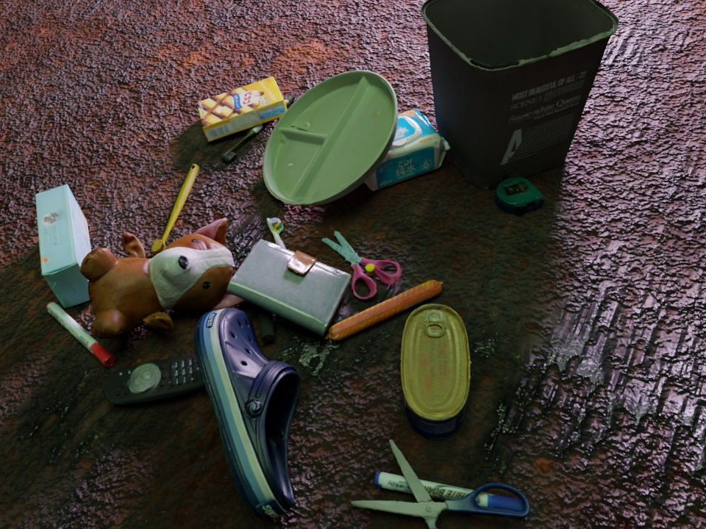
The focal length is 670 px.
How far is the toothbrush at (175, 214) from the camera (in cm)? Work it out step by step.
Edges: (198, 165), (154, 254)
Physical span across the view ≈ 14.8 cm
Apparent span = √((198 - 154)² + (254 - 165)²) = 99 px
Depth = focal length · physical span / apparent span = 670 · 14.8 / 99 = 100.2 cm
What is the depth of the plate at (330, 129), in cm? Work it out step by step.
Edges: (388, 81), (273, 196)
Physical span across the view ≈ 23.6 cm
Apparent span = √((388 - 273)² + (196 - 81)²) = 163 px
Depth = focal length · physical span / apparent span = 670 · 23.6 / 163 = 97.0 cm
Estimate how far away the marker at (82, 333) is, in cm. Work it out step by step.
Edges: (48, 303), (112, 365)
Physical span across the view ≈ 11.6 cm
Apparent span = √((112 - 48)² + (365 - 303)²) = 89 px
Depth = focal length · physical span / apparent span = 670 · 11.6 / 89 = 87.3 cm
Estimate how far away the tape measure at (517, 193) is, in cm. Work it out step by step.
Edges: (495, 197), (544, 197)
Physical span across the view ≈ 6.5 cm
Apparent span = 544 - 495 = 49 px
Depth = focal length · physical span / apparent span = 670 · 6.5 / 49 = 88.9 cm
